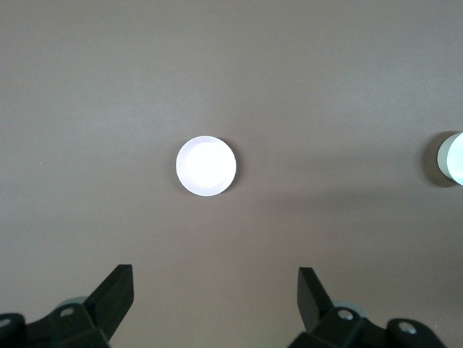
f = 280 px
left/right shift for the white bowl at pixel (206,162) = 4.7 cm to the left.
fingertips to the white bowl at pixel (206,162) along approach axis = 43.1 cm.
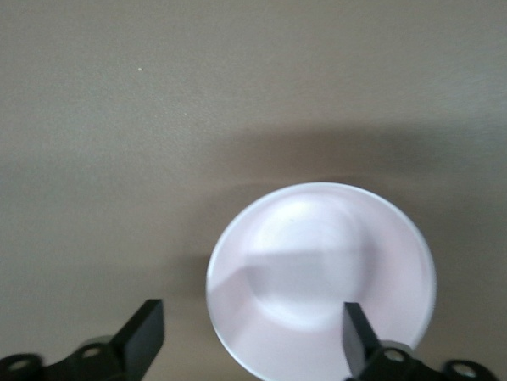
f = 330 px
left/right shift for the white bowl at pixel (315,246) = 3.6 cm to the right.
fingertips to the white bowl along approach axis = 4.4 cm.
